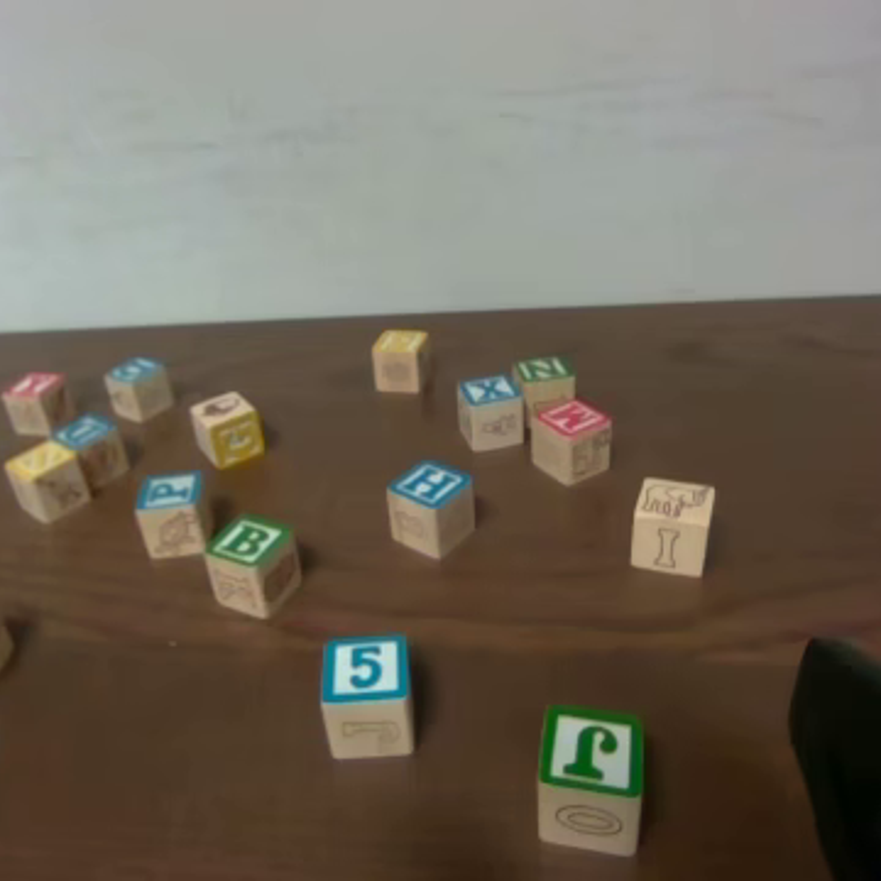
Suppose the block at (591, 745) gets flicked horizontally so it leaves the picture as soon as possible. Does it go left or right? Answer: right
Rotating the picture 90 degrees counterclockwise, which would sit farther right, the block at (591, 745) or the cube at (671, 515)? Answer: the block
